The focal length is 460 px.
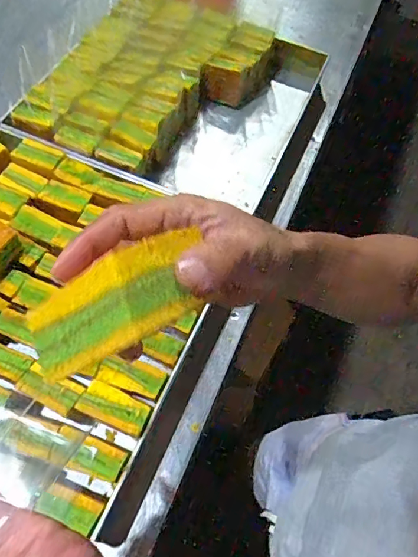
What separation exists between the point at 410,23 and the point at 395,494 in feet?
1.288

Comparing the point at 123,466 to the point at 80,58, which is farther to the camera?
the point at 80,58

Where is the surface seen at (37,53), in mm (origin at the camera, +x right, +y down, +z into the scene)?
(-295, -389, 786)

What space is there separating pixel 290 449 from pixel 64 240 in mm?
441

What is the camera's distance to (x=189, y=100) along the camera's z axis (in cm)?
81.3

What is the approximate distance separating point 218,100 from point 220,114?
0.088 ft

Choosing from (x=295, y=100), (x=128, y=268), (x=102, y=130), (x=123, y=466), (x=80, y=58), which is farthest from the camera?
(x=295, y=100)

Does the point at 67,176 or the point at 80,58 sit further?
the point at 80,58

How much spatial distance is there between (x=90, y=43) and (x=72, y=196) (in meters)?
0.342

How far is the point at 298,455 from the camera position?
0.637m

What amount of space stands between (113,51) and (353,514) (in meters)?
0.821

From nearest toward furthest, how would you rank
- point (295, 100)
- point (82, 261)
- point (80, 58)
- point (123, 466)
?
1. point (82, 261)
2. point (123, 466)
3. point (80, 58)
4. point (295, 100)

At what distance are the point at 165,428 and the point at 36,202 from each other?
14.46 inches

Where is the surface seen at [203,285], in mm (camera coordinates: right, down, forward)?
(-3, 3, 220)

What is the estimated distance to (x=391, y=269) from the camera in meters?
0.429

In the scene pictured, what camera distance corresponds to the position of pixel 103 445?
20.32 inches

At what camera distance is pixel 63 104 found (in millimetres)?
752

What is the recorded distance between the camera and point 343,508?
0.390m

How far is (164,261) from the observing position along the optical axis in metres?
0.212

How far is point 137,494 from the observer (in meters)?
0.561

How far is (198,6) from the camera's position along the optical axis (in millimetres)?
894

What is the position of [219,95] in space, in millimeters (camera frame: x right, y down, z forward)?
(19, -346, 851)

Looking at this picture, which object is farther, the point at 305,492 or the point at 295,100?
the point at 295,100
